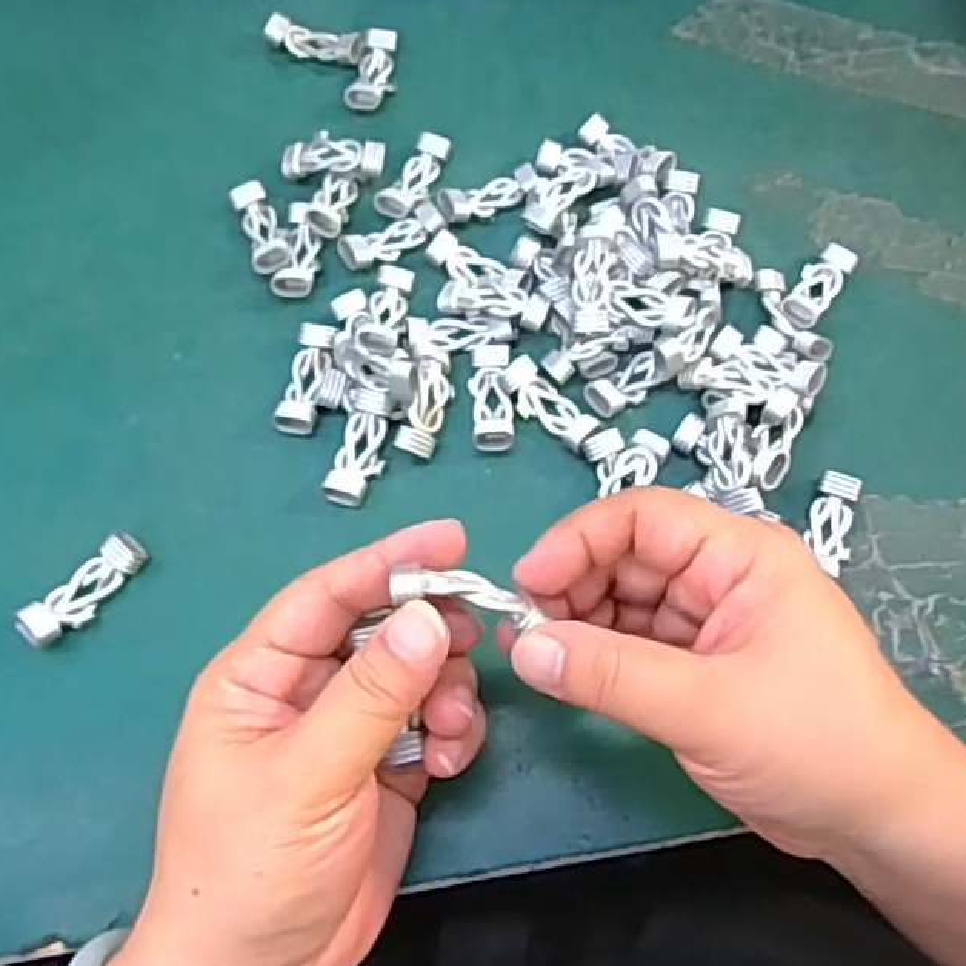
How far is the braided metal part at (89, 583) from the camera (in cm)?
31.9
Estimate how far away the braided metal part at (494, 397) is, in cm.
35.3
